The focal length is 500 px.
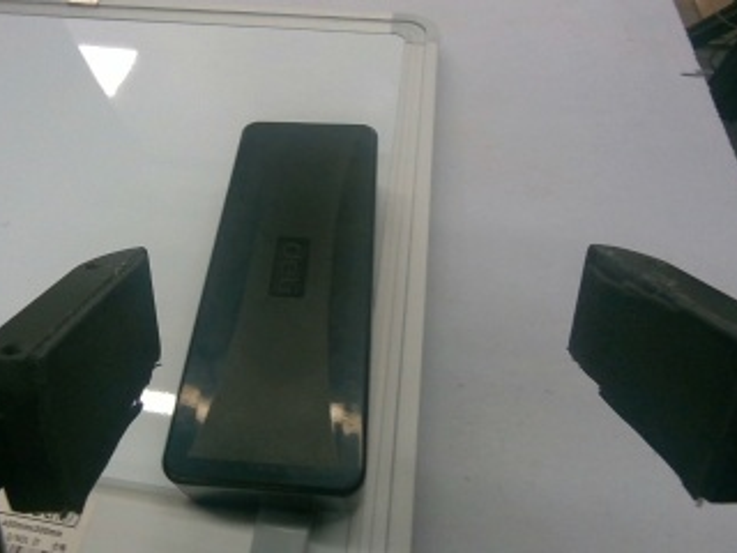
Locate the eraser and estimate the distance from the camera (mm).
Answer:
(279, 312), 146 mm

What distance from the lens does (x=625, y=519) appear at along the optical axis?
15.2cm

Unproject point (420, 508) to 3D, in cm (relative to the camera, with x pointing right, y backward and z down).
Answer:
(1.5, -15.0, 6.9)

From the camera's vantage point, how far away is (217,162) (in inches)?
8.73

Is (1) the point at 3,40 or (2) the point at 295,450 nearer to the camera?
(2) the point at 295,450

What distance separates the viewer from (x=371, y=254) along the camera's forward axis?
0.159 meters

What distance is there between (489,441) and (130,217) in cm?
16.4

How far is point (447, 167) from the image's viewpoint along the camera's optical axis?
23.1 centimetres

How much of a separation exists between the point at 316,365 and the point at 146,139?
15.6 cm

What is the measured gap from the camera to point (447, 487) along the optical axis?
15.4 cm

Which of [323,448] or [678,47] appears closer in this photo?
[323,448]

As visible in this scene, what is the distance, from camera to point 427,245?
193 millimetres

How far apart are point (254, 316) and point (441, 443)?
72 mm

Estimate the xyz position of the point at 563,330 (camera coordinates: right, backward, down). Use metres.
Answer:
(0.070, -0.187, 0.020)

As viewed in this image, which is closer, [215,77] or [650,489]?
[650,489]

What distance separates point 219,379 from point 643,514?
0.129m

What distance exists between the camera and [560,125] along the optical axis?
24.9 centimetres

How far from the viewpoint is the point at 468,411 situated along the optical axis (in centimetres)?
16.8
